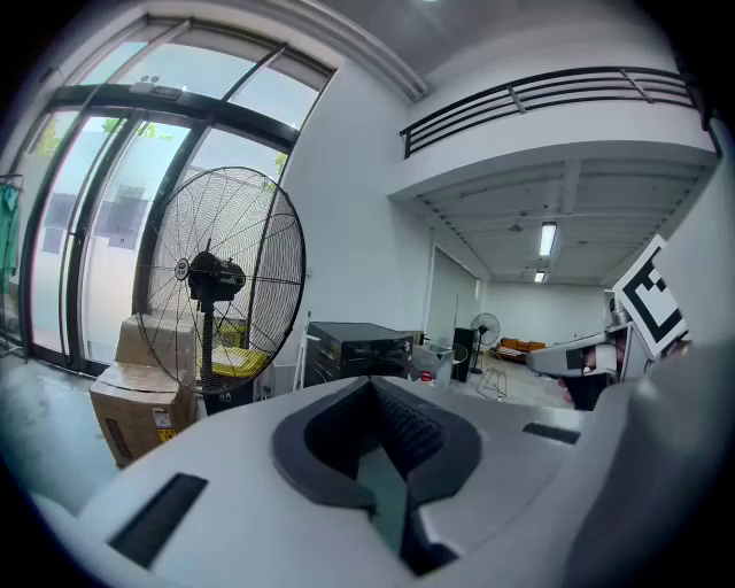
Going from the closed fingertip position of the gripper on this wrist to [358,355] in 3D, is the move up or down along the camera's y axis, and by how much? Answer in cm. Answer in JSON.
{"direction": "down", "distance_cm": 26.6}

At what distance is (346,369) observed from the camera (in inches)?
32.37

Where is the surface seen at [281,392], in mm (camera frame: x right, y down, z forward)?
(-625, 732, 1110)

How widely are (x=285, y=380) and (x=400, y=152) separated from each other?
3.095 m

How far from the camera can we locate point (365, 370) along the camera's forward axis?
0.898m

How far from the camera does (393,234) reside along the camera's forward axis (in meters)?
2.086

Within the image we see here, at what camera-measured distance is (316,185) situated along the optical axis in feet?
4.551

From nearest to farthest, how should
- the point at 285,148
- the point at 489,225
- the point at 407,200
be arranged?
1. the point at 285,148
2. the point at 407,200
3. the point at 489,225

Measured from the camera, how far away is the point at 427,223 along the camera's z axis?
8.660 ft

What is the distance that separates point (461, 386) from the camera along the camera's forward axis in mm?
2825

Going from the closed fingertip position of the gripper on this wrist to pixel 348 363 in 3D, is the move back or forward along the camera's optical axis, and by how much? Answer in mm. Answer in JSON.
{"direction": "forward", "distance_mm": 718}

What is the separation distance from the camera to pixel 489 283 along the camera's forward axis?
5.590 m

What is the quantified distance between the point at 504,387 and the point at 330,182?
4.443 m

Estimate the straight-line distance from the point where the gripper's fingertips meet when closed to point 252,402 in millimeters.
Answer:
1228

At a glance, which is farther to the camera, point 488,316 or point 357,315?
point 488,316

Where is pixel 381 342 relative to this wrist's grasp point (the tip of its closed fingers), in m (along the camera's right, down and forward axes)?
(0.079, 0.227, 0.850)

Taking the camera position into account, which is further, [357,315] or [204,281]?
[357,315]

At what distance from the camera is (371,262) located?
6.139 ft

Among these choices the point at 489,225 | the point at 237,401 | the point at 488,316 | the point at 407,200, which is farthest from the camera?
the point at 488,316

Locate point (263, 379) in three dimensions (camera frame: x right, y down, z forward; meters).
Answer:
(-0.818, 0.686, 1.181)

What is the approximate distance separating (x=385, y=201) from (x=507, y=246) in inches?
119.07

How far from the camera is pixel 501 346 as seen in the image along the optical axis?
499.8 cm

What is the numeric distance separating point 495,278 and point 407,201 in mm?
5334

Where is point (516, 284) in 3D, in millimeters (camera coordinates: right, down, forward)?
(5180, -323, 4914)

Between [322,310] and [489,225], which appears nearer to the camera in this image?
[322,310]

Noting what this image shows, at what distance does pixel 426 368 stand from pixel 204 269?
2370 millimetres

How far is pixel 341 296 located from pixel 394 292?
0.785 meters
